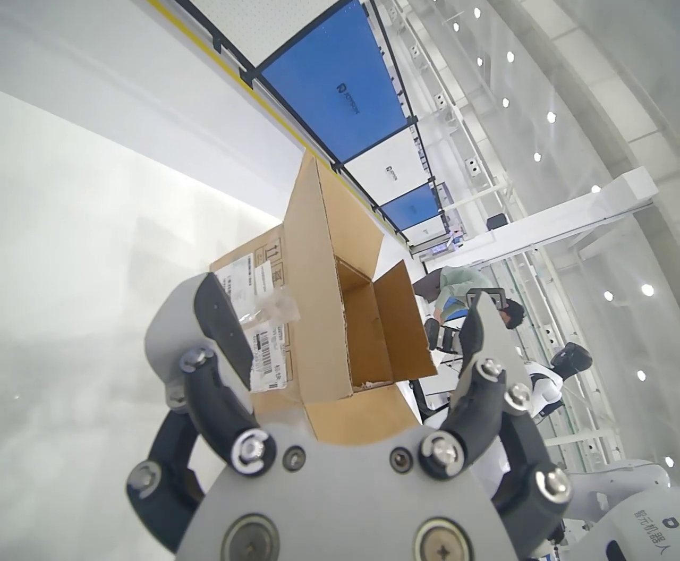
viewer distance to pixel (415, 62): 5.41 m
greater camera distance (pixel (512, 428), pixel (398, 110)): Pixel (398, 110)
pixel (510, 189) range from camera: 5.87 m
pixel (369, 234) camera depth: 0.56 m
